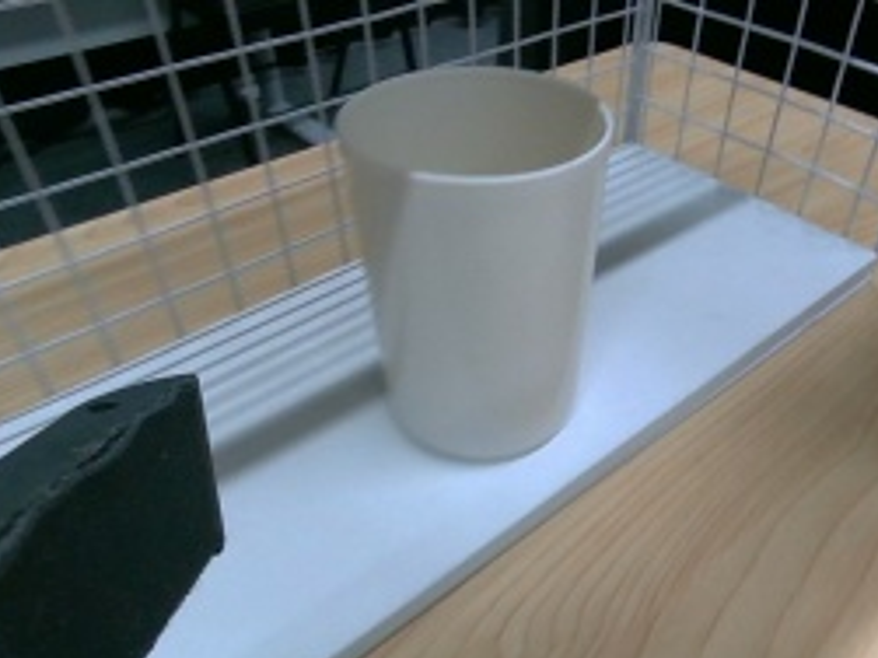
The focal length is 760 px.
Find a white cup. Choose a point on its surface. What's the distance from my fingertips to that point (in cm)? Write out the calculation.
Where the fingertips would meet: at (604, 463), depth ≈ 11.2 cm
White cup: at (470, 141), depth ≈ 23.7 cm
Ahead = object depth − fingertip depth = 23.7 − 11.2 = 12.5 cm
Right of the fingertips ≈ -3.0 cm
Down from the fingertips ≈ -9.4 cm
Distance = √(ahead² + right² + down²) = √(12.5² + (-3.0)² + (-9.4)²) = 15.9 cm
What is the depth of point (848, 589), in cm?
24.1
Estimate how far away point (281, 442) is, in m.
0.254
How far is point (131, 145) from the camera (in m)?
1.781
